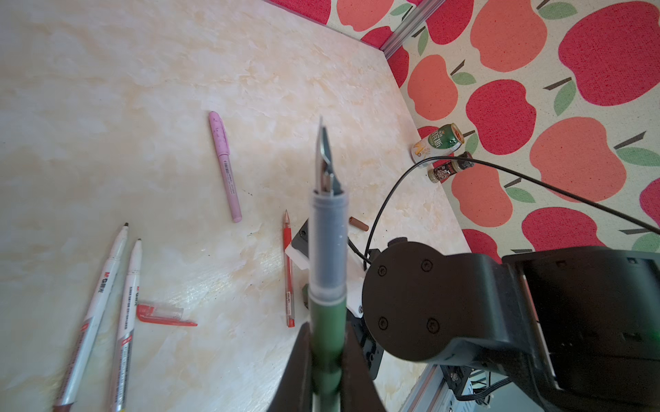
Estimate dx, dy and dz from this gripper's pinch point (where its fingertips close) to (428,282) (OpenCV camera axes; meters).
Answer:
(0.055, -0.011, 0.025)

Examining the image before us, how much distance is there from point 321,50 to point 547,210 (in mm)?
670

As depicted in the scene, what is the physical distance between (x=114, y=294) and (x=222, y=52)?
0.33 m

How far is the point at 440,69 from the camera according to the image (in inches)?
27.63

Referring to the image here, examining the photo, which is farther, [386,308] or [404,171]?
[404,171]

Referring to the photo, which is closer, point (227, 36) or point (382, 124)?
point (227, 36)

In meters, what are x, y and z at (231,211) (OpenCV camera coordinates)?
(-0.113, 0.012, 0.279)

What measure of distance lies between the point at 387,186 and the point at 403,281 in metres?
0.40

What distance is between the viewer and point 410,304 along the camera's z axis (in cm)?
12.1

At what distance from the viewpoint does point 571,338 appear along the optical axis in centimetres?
12.6

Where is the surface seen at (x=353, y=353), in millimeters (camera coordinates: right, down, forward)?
(9, 46, 75)

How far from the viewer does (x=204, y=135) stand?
0.29m

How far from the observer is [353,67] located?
59.0 centimetres

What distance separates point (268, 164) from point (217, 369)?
233 mm

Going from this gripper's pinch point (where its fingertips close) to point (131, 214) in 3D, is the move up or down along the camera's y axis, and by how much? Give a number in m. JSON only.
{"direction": "up", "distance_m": 0.039}

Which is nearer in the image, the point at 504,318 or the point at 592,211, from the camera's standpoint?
the point at 504,318

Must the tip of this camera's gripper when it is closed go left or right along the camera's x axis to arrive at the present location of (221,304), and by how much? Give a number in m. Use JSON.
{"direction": "left", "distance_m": 0.108}

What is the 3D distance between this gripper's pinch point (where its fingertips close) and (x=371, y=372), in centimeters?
15.5

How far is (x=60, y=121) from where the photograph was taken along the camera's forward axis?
0.21m

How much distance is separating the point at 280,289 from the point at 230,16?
0.42m

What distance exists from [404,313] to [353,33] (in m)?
0.77

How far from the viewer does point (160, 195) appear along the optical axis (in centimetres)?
24.1

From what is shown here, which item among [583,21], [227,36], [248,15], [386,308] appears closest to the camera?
[386,308]

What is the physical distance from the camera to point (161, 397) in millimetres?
194

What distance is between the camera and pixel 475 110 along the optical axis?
0.66 metres

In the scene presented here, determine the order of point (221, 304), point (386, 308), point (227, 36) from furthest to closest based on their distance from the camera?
point (227, 36), point (221, 304), point (386, 308)

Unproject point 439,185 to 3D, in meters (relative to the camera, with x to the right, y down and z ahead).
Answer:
(0.338, -0.044, 0.680)
